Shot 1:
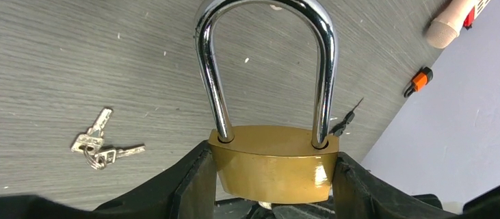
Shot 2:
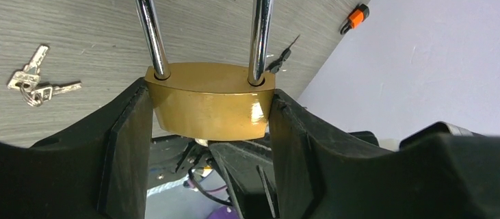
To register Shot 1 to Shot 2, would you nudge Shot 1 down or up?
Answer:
Up
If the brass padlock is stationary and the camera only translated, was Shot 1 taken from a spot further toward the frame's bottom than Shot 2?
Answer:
No
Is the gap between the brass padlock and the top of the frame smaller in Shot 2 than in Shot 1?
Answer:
Yes
